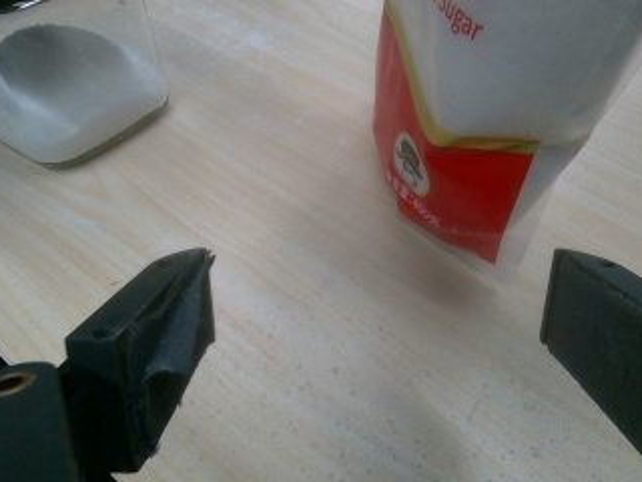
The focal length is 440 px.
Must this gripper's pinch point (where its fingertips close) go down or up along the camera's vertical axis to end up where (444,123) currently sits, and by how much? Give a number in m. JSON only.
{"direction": "up", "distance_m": 0.040}

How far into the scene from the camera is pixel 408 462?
0.421 ft

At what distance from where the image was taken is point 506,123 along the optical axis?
0.365 feet

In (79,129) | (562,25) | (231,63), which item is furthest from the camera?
(231,63)

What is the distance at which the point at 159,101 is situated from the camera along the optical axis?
0.743ft

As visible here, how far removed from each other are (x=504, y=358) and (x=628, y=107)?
0.183 metres

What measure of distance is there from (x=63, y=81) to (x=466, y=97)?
0.167m

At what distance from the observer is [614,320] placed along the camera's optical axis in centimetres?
7.5

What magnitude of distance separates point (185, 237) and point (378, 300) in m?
0.080

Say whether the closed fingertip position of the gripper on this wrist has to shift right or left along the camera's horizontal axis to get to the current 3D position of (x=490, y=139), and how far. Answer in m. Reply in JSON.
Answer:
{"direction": "right", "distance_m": 0.033}

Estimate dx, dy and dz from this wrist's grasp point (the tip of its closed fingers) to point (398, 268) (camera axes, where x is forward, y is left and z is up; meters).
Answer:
(0.058, -0.017, -0.004)

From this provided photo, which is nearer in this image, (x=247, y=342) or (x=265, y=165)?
(x=247, y=342)

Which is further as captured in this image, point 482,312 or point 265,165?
point 265,165

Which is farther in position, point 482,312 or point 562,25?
point 482,312

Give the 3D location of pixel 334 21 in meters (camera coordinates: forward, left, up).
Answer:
(0.285, -0.009, 0.144)

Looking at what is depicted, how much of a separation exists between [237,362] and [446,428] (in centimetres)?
7.0

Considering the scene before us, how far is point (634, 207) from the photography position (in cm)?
19.1

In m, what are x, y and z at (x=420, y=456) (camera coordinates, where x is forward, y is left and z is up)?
(0.129, -0.030, -0.065)

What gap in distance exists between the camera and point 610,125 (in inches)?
8.92

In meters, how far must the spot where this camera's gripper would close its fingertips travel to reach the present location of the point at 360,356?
0.049

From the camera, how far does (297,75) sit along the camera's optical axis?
0.809 ft

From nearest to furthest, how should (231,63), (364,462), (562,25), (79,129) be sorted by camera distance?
1. (562,25)
2. (364,462)
3. (79,129)
4. (231,63)

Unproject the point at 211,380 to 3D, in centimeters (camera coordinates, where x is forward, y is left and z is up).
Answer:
(14.3, 3.5, -4.5)

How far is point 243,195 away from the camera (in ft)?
0.627

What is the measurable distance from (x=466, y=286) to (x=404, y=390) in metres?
0.049

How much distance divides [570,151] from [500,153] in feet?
0.059

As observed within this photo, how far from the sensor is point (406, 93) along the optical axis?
14.1cm
